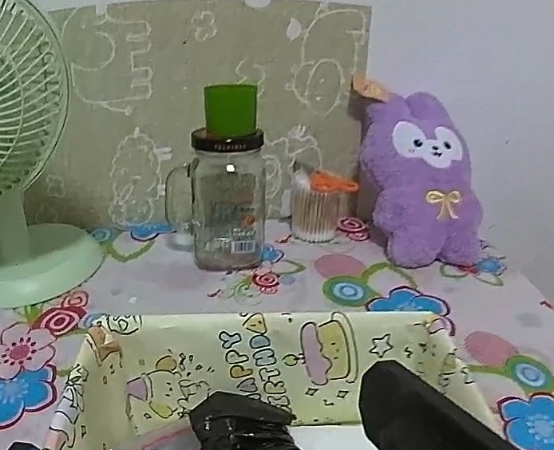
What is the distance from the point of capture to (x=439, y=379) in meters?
0.23

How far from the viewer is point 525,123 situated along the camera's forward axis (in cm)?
64.7

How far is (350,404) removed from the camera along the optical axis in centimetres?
27.3

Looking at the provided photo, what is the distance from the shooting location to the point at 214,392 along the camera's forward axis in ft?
0.82

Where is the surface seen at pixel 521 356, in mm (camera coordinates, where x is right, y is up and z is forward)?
(217, -106, 382)

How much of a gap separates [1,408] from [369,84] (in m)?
0.52

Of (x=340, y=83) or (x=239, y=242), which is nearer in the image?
(x=239, y=242)

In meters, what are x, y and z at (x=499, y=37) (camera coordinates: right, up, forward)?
(0.303, 0.268, 0.592)

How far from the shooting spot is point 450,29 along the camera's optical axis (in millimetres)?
581

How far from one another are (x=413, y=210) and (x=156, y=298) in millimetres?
281

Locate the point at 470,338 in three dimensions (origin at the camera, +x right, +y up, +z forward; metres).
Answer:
(0.174, -0.096, 0.406)

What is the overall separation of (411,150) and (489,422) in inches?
15.26

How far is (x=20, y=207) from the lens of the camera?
462mm

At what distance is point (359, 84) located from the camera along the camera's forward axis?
22.73 inches

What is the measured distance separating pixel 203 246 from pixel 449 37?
1.364 feet

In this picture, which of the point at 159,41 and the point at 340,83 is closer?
the point at 159,41

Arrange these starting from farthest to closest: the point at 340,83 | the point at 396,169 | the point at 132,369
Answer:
the point at 340,83 > the point at 396,169 > the point at 132,369

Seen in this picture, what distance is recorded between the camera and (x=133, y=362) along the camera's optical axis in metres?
0.25

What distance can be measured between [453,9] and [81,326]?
57.5 cm

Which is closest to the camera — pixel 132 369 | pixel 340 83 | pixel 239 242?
pixel 132 369

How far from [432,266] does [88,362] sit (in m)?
0.41

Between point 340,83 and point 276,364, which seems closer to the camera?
point 276,364

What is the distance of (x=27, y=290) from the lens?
0.43 metres
